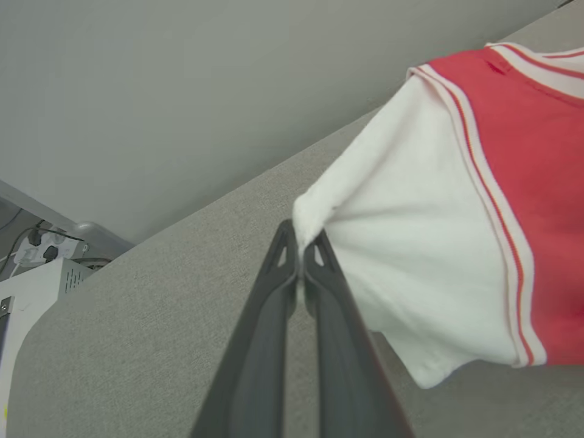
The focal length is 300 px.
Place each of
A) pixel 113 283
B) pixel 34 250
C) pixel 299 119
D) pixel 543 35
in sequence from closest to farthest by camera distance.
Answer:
pixel 113 283 < pixel 543 35 < pixel 299 119 < pixel 34 250

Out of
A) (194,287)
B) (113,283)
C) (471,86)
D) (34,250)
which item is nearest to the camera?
(471,86)

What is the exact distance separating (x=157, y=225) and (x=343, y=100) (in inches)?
18.43

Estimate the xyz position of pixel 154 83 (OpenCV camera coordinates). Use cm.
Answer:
(-19.4, -19.3, 40.9)

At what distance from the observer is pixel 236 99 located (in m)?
0.481

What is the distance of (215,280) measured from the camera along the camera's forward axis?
29.7 cm

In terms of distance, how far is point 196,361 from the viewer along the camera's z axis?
26.1cm

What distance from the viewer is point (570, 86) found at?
17.3 cm

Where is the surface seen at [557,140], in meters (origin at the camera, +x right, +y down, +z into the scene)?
(0.155, -0.046, 0.168)

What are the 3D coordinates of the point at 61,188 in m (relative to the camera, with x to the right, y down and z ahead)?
(-0.383, -0.050, 0.480)

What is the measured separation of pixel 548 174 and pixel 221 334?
26.5 centimetres

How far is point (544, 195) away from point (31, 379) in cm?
48.4

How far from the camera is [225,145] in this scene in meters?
0.545

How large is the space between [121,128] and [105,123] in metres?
0.023

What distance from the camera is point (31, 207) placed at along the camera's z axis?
18.95 inches

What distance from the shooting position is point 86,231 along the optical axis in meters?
0.564

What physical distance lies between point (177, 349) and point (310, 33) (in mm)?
459

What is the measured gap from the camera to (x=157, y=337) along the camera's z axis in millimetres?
282

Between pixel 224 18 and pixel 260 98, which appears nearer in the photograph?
pixel 224 18

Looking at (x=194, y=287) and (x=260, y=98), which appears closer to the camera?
(x=194, y=287)

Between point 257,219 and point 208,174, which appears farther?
point 208,174

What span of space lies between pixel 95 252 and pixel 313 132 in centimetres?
72.3

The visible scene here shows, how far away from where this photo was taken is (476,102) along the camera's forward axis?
0.543 feet
